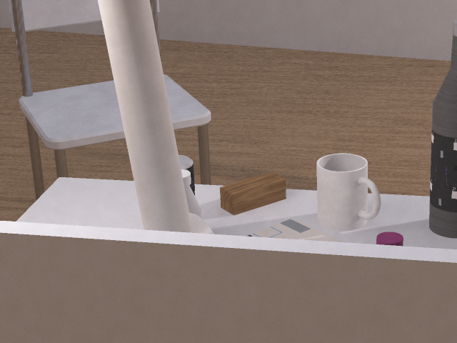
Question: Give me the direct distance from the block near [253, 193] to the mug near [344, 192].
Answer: 0.5 feet

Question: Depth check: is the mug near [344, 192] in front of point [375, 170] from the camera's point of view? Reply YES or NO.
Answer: YES

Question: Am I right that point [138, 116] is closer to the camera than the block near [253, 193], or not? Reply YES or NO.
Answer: YES

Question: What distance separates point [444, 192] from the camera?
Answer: 4.8 feet

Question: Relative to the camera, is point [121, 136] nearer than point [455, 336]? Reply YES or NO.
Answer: NO

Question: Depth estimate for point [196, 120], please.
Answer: 8.9 feet

